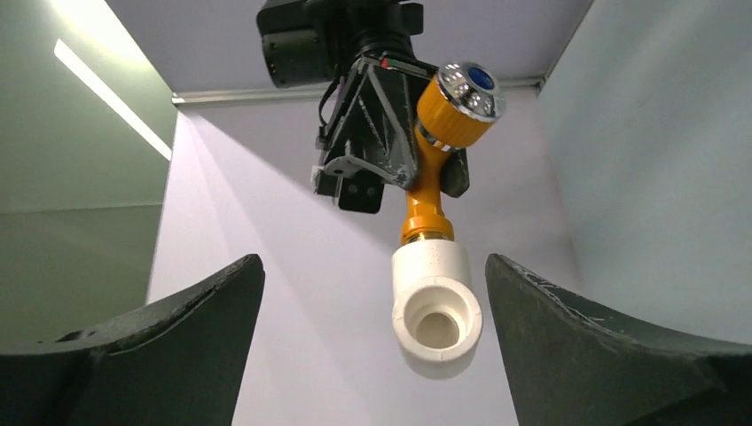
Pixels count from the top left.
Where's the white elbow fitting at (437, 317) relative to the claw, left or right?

Right

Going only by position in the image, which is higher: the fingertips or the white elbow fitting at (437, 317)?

The fingertips

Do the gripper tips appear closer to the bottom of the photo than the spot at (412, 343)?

No

